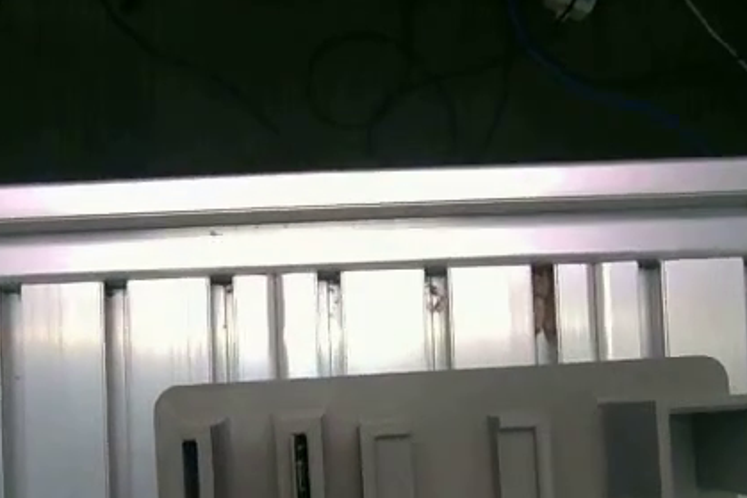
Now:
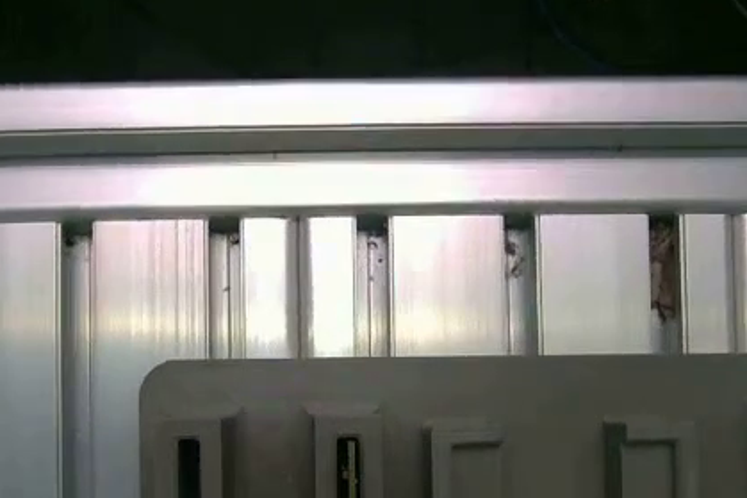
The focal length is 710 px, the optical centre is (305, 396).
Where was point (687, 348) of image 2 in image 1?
[561, 360]
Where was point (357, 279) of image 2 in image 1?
[319, 317]
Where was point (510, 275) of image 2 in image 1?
[434, 310]
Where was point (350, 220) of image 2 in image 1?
[312, 274]
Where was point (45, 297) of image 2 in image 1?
[92, 336]
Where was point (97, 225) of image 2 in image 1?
[128, 283]
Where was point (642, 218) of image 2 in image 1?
[526, 268]
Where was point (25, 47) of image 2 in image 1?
[38, 80]
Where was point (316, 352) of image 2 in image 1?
[289, 372]
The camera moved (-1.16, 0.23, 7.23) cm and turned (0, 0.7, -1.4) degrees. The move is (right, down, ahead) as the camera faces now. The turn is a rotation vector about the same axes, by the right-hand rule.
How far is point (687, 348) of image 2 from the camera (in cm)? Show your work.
Match in image 1: (561, 360)
Lens distortion: small
Without the rotation = (561, 360) rotated by (0, -0.7, 1.4) degrees = (552, 366)
Shift in x = 552 − 687 = -135 px
Pixels from centre = 552 − 305 = 247 px
Depth = (focal length × move right − pixels from centre × move ahead) ÷ shift = (710 × (-1.16) − 247 × 7.23) ÷ (-135) = (-823.6 − 1785.81) ÷ (-135) = -2609.41 ÷ (-135) = 19.3 cm
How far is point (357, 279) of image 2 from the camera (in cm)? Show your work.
Match in image 1: (319, 317)
Lens distortion: small
Without the rotation = (319, 317) rotated by (0, -0.7, 1.4) degrees = (312, 317)
Shift in x = 312 − 357 = -45 px
Pixels from centre = 312 − 305 = 7 px
Depth = (focal length × move right − pixels from centre × move ahead) ÷ shift = (710 × (-1.16) − 7 × 7.23) ÷ (-45) = (-823.6 − 50.61) ÷ (-45) = -874.21 ÷ (-45) = 19.4 cm
